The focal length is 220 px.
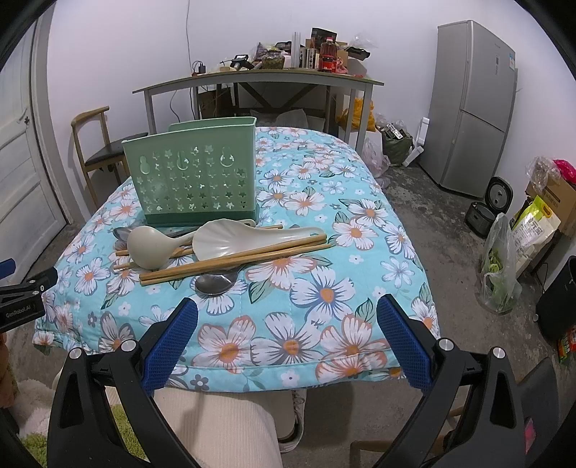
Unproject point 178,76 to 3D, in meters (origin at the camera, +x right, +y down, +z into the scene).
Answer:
(-1.088, -1.636, 1.600)

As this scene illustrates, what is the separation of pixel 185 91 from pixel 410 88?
224.5 cm

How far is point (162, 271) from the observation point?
0.737ft

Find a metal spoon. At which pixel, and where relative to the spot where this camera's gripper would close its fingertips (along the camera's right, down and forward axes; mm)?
(214, 284), offset (-77, 13, 95)

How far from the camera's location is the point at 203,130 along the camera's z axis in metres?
0.222

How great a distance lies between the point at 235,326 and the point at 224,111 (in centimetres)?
189.6

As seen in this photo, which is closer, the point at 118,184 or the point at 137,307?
the point at 137,307

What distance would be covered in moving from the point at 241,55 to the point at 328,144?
3.724 feet

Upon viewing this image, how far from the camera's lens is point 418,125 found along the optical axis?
5.847 feet

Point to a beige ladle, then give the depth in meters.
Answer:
(151, 248), 0.220 meters

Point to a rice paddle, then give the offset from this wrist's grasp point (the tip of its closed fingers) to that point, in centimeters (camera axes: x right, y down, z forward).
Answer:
(234, 239), offset (-6.5, -3.5, 14.3)

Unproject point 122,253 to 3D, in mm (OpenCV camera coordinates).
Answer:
(-228, 21, 248)

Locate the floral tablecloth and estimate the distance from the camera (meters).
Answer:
(324, 288), 0.228 meters

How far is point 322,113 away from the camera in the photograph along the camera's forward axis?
5.239 feet

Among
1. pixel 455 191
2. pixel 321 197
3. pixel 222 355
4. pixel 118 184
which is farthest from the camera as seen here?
pixel 455 191

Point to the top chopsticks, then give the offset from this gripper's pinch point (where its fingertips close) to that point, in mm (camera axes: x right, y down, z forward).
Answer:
[234, 259], offset (-59, -13, 116)

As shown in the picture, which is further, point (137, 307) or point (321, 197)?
point (321, 197)

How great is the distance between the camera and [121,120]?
113.7 cm

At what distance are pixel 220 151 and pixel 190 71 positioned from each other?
2.472 meters

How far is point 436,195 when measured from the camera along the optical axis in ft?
4.842

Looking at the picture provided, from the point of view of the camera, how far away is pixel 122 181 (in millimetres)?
1333

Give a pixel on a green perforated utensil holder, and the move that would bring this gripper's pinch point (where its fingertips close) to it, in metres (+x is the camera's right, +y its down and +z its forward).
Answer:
(193, 179), offset (-0.120, -0.112, 0.133)

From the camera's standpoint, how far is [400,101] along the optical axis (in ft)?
5.468
